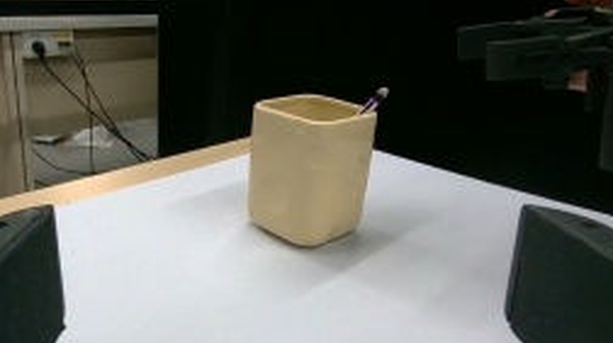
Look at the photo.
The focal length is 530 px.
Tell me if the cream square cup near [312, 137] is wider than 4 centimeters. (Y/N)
Y

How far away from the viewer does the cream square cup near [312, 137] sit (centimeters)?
39.8

